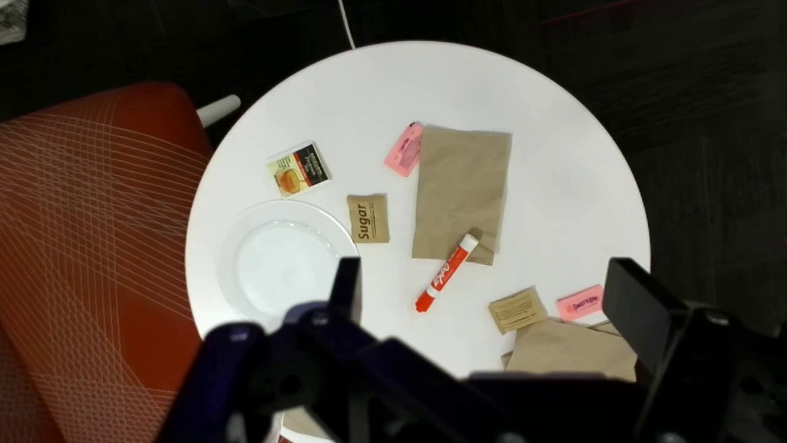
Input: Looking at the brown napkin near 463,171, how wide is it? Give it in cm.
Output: Just about 10.6cm.
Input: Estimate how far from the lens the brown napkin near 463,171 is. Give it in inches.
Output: Estimated at 21.6in.
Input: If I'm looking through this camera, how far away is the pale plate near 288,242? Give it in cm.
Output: 57.1cm from the camera.
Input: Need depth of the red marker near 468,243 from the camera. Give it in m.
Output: 0.557m.
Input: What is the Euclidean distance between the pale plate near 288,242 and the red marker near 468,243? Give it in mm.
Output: I'd say 227mm.
